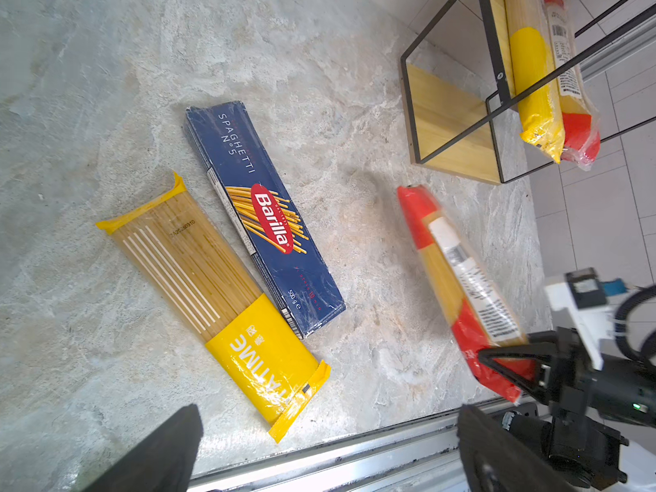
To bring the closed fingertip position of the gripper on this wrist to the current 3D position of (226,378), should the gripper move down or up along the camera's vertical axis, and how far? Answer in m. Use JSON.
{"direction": "down", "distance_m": 0.081}

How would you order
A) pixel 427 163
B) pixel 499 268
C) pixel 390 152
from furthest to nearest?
1. pixel 499 268
2. pixel 427 163
3. pixel 390 152

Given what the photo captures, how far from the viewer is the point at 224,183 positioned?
0.305 m

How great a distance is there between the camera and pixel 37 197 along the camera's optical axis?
25.0cm

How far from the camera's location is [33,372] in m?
0.226

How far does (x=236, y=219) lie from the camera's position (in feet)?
1.017

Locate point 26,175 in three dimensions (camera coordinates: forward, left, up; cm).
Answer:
(24.9, 26.8, 5.9)

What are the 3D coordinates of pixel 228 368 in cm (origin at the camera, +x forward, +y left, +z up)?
(28.0, 10.3, -11.9)

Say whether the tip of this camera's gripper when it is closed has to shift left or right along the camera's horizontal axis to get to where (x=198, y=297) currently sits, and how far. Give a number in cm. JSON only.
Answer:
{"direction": "left", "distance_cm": 13.1}

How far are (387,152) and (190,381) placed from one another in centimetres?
43.8

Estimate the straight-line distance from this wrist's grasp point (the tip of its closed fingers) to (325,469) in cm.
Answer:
30.5

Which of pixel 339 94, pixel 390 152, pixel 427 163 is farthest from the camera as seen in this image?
pixel 427 163

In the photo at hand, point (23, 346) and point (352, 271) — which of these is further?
point (352, 271)

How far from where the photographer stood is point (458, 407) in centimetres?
46.2

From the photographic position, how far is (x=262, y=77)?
1.296 feet

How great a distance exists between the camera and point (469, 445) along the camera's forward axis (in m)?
0.085

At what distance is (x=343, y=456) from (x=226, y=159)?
0.372 m

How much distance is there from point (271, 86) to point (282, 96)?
0.019 m

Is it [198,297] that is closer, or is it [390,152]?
[198,297]

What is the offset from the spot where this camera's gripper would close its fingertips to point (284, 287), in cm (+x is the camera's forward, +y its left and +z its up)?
(22.2, 5.2, 0.9)

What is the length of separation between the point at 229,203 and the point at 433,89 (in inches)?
20.52

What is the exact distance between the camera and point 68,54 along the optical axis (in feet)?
0.930

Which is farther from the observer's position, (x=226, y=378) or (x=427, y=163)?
(x=427, y=163)

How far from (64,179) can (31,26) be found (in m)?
0.143

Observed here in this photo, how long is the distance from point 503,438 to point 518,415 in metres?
0.575

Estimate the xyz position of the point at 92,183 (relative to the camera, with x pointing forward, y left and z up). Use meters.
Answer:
(0.272, 0.229, 0.057)

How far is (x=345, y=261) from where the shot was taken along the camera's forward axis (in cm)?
40.6
